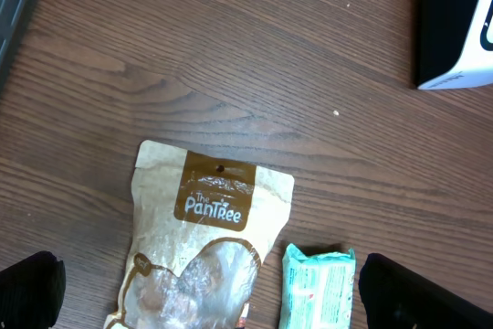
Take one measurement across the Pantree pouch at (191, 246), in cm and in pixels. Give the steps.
Real size ≈ 12.6 cm
Edges: (133, 236), (262, 260)
Apparent size = √((262 − 133)² + (260 − 236)²) = 131 px
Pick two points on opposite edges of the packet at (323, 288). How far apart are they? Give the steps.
Real size ≈ 6.8 cm
Edges: (283, 286), (351, 290)
Apparent size = √((351 − 283)² + (290 − 286)²) = 68 px
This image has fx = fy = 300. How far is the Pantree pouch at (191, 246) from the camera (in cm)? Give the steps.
Distance from the camera = focal length × real size ÷ apparent size = 300 × 12.6 ÷ 131 = 28.9 cm
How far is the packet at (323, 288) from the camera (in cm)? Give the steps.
Distance from the camera = focal length × real size ÷ apparent size = 300 × 6.8 ÷ 68 = 30.0 cm
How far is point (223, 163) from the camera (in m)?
0.286
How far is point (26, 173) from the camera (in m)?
0.276
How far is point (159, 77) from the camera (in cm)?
28.5
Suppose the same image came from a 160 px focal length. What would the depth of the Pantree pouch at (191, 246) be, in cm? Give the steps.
Distance from the camera = focal length × real size ÷ apparent size = 160 × 12.6 ÷ 131 = 15.4 cm
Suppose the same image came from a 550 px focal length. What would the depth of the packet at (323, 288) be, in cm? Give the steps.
Distance from the camera = focal length × real size ÷ apparent size = 550 × 6.8 ÷ 68 = 55.0 cm
